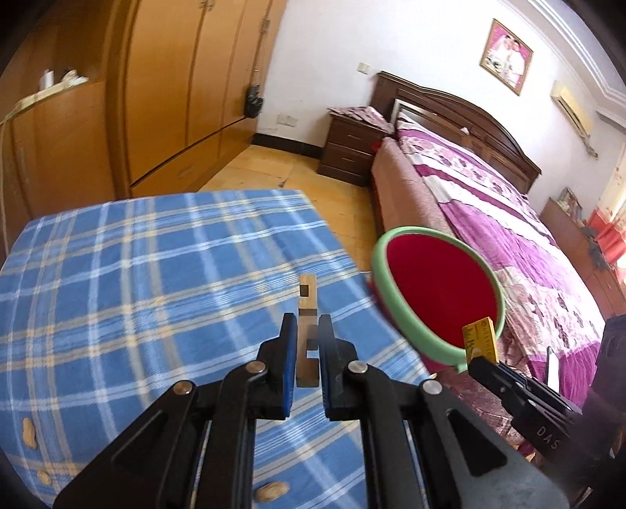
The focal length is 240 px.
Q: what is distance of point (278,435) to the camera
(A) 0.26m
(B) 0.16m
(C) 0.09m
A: (B)
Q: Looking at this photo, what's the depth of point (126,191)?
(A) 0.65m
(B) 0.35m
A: (A)
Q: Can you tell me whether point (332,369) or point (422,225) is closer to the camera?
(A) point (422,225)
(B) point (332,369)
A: (B)
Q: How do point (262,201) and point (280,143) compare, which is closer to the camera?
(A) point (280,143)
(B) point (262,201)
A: (B)
